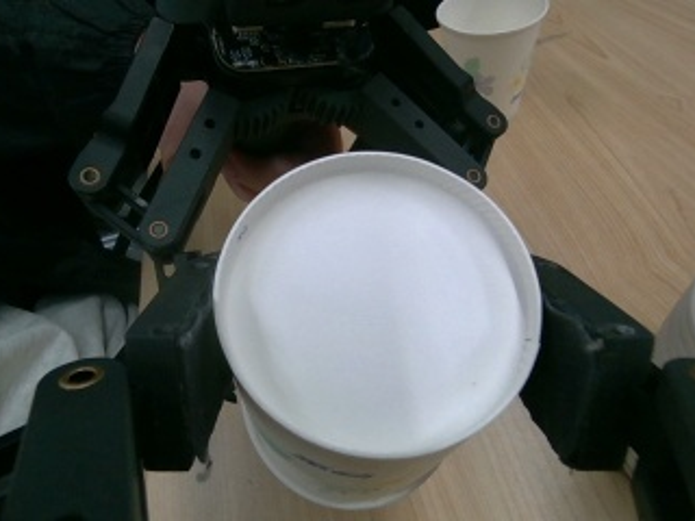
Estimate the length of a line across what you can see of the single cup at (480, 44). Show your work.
True span ≈ 6.7 cm
Edges: (437, 30), (530, 60)
Span in the image = √((530 - 437)² + (60 - 30)²) = 98 px
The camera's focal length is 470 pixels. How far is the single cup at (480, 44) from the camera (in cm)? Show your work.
Distance = focal length × true span / span in the image = 470 × 6.7 / 98 = 32.1 cm
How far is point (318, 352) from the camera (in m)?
0.07
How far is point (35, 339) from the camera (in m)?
0.26
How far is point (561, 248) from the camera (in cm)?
28.0
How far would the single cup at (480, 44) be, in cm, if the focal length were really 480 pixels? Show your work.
Distance = focal length × true span / span in the image = 480 × 6.7 / 98 = 32.8 cm
